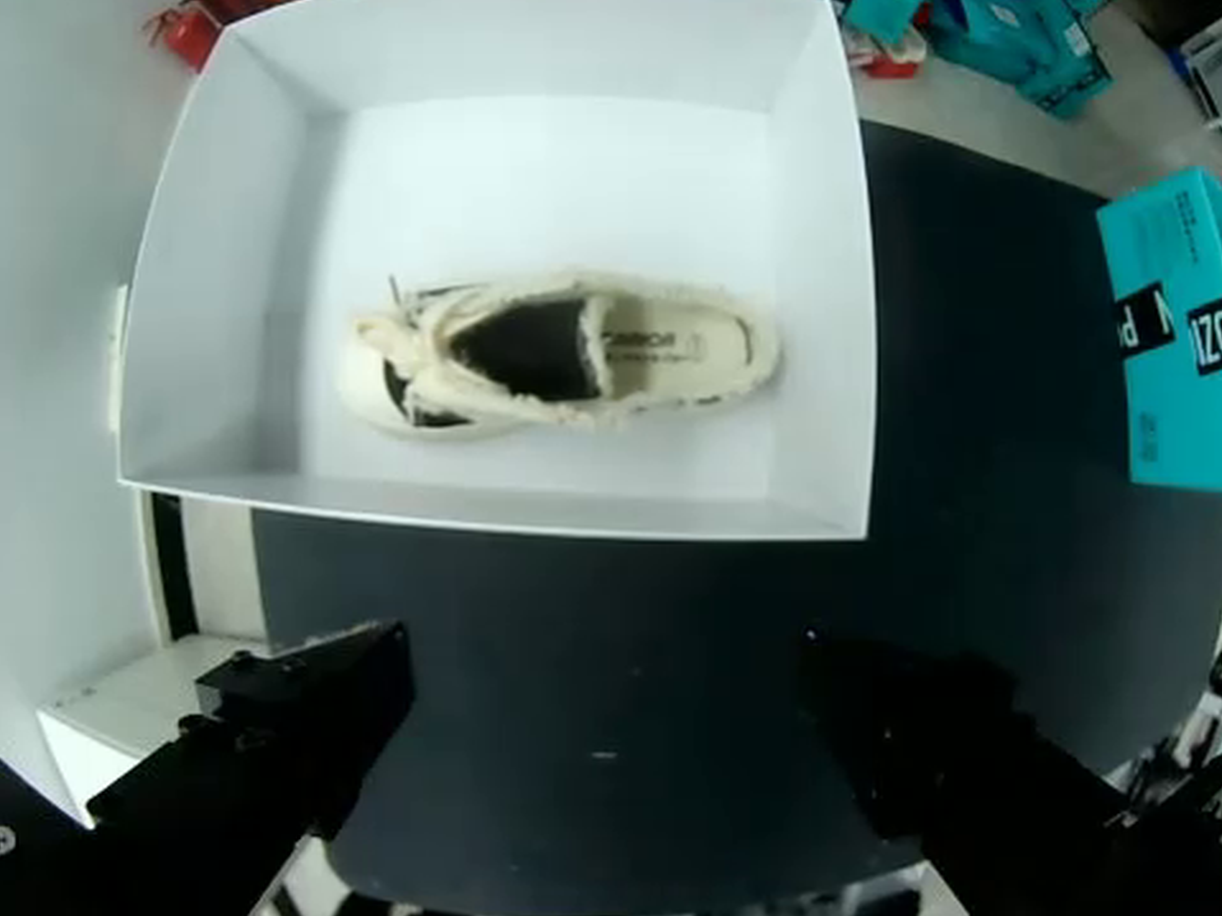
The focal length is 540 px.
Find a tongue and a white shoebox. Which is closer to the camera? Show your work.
Tongue: pixel (539, 353), depth ≈ 27.9 cm
White shoebox: pixel (516, 118), depth ≈ 33.8 cm
Depths: 27.9 < 33.8
Closer: tongue
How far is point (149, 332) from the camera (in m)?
0.222
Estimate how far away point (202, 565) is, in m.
1.099
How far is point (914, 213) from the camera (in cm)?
34.6
